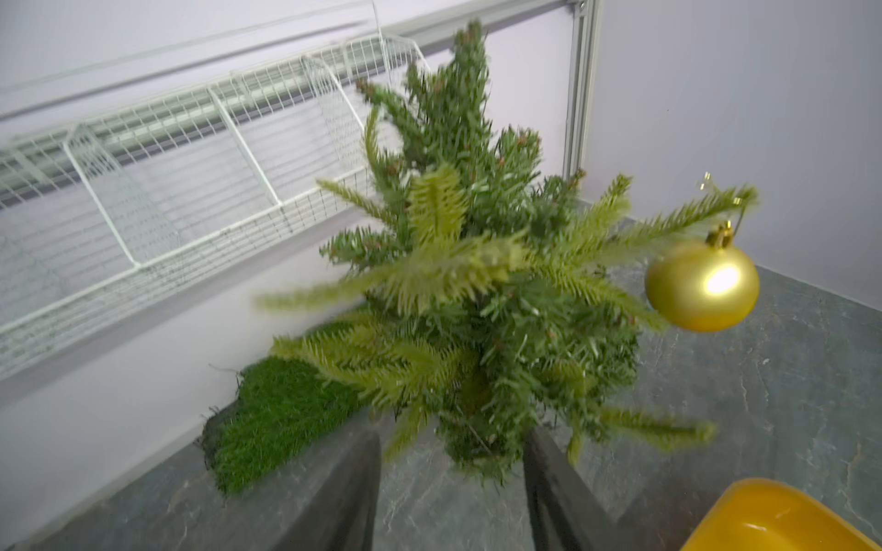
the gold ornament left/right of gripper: right
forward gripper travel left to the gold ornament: 104 millimetres
